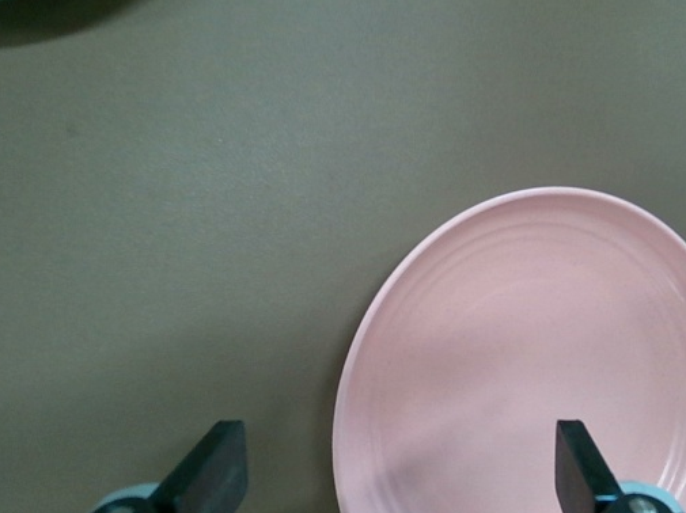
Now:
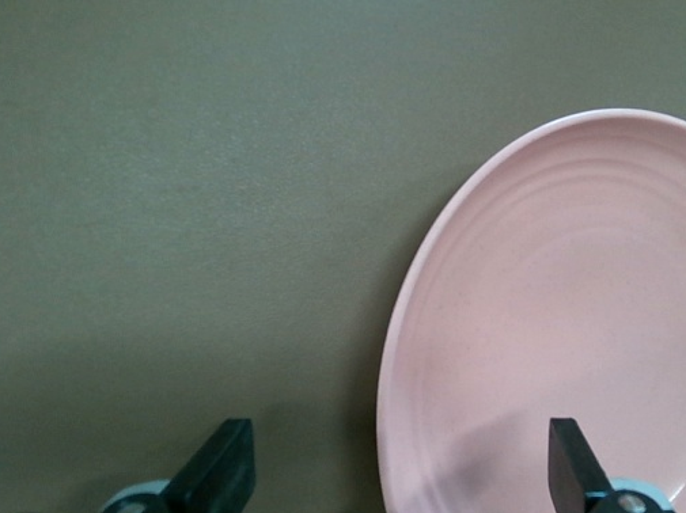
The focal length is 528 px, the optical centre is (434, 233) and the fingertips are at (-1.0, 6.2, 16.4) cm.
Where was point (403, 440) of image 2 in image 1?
[357, 441]
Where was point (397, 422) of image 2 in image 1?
[352, 427]
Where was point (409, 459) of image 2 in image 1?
[363, 456]
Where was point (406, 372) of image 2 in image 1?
[361, 391]
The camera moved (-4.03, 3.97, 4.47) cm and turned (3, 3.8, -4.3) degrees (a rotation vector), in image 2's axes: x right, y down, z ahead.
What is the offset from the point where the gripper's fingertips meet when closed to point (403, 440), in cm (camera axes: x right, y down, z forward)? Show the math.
Same point in image 1: (357, 441)
Lens distortion: small
With the camera's turn undone = (357, 441) rotated by (-3, -3.8, 4.3) degrees = (302, 469)
Disparity in x = 302 - 403 = -101 px
Pixels from centre = 302 - 434 = -132 px
Depth = (focal length · move right - pixels from centre · move ahead) / disparity = (528 · (-4.03) - (-132) · 4.47) / (-101) = (-2127.84 - (-590.04)) / (-101) = -1537.8 / (-101) = 15.2 cm
Right of the camera = (x - centre x) · depth / focal length = (403 - 434) · 15.2 / 528 = -0.9 cm
Down from the camera = (y - centre y) · depth / focal length = (440 - 233) · 15.2 / 528 = 6.0 cm
Offset = (right, down, depth) - fingertips = (-0.9, 6.0, 15.2) - (-1.0, 6.2, 16.4) = (0.1, -0.2, -1.2) cm
Between the fingers? yes
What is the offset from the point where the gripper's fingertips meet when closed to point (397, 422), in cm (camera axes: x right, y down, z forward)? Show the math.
Same point in image 1: (352, 427)
Lens distortion: small
With the camera's turn undone = (352, 427) rotated by (-3, -3.8, 4.3) degrees = (298, 454)
Disparity in x = 298 - 397 = -99 px
Pixels from centre = 298 - 434 = -136 px
Depth = (focal length · move right - pixels from centre · move ahead) / disparity = (528 · (-4.03) - (-136) · 4.47) / (-99) = (-2127.84 - (-607.92)) / (-99) = -1519.92 / (-99) = 15.4 cm
Right of the camera = (x - centre x) · depth / focal length = (397 - 434) · 15.4 / 528 = -1.1 cm
Down from the camera = (y - centre y) · depth / focal length = (422 - 233) · 15.4 / 528 = 5.5 cm
Offset = (right, down, depth) - fingertips = (-1.1, 5.5, 15.4) - (-1.0, 6.2, 16.4) = (-0.1, -0.7, -1.0) cm
Between the fingers? yes
